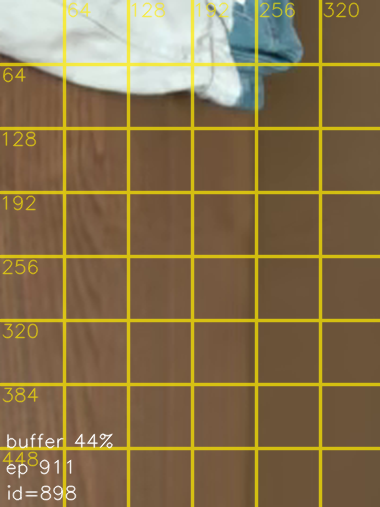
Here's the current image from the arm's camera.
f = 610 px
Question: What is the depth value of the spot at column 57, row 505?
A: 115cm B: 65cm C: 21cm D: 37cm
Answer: D

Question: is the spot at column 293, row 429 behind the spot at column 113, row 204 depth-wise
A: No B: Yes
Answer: B

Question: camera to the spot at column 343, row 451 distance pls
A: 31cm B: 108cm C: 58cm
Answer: C

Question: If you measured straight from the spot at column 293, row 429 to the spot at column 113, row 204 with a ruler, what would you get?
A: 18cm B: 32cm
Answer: B

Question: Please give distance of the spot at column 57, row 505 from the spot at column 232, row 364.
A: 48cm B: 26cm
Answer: B

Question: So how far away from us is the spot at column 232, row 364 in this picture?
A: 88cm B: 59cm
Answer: B

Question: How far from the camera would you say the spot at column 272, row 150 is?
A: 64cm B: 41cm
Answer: A

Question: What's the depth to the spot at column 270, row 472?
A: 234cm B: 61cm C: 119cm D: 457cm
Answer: B

